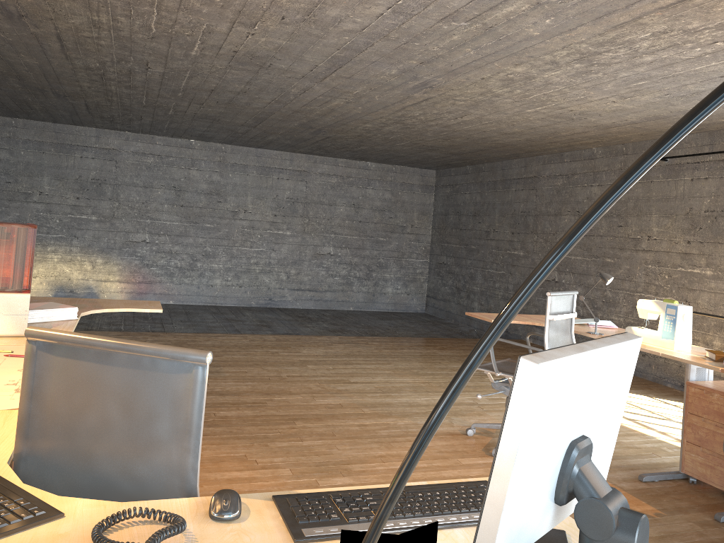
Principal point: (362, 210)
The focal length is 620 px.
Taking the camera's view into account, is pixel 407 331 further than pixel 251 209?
No

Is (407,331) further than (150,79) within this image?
Yes

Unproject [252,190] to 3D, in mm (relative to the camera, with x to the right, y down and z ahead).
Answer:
(-1799, -333, 10212)

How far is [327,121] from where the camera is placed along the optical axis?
282 inches

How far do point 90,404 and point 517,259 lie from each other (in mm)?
7956

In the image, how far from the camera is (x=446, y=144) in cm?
818

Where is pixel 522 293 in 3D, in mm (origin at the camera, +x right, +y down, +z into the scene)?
(161, 82, 625)

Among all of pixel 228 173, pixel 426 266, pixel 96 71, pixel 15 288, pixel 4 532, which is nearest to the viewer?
pixel 4 532

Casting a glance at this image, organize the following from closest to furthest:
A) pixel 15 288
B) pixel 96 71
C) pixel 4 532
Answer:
1. pixel 4 532
2. pixel 15 288
3. pixel 96 71

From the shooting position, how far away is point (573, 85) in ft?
15.5

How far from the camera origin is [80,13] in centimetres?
397

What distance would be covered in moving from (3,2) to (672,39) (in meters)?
4.01

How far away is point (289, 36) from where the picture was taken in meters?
4.08

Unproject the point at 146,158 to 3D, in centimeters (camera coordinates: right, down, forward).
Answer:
(-334, -81, 965)

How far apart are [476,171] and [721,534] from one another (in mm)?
7409

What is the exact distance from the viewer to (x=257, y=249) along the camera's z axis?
1024cm

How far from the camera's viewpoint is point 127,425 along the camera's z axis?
1.28 m

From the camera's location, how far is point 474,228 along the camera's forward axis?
995 cm

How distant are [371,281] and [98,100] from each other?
220 inches

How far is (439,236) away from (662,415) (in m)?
6.19

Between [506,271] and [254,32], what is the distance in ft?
19.7

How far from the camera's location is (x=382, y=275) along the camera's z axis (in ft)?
36.1

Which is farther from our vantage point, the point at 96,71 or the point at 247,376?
the point at 96,71
